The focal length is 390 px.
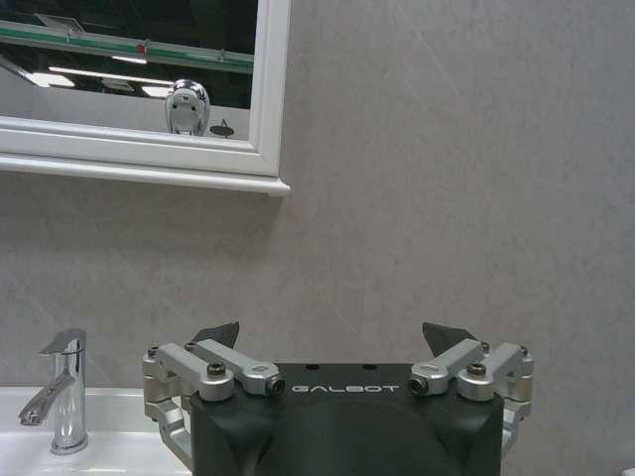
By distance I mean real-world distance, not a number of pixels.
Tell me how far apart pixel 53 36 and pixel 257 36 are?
31.4cm

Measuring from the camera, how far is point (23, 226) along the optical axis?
0.627m

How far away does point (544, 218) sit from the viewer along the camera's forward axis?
74.3 cm

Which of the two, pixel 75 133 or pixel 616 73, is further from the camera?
pixel 616 73

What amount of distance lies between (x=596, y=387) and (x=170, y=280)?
884mm

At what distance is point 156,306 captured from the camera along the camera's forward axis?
66.5cm

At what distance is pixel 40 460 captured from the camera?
0.573m

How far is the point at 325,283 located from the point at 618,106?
66.5 centimetres

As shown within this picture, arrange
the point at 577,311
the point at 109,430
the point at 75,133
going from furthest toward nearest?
the point at 577,311 > the point at 109,430 > the point at 75,133

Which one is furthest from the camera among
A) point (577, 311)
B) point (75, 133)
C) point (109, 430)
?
point (577, 311)

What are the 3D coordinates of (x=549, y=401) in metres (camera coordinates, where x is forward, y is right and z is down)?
(0.785, 0.487, 0.332)

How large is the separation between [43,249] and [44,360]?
19.0 cm

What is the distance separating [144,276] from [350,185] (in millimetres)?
391

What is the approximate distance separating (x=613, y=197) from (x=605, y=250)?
10.6 cm

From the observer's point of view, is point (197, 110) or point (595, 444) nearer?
point (197, 110)

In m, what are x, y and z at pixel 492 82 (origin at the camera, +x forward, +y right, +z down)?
(0.703, 0.330, -0.290)

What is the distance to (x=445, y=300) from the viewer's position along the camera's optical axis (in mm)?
732

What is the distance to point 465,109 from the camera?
70.1 centimetres

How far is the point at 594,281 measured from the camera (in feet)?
2.530

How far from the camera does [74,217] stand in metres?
0.635

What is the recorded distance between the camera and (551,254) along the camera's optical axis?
752 mm

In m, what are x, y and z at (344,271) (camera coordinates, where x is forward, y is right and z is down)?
(0.701, 0.058, 0.056)

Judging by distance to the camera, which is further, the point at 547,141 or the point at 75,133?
the point at 547,141
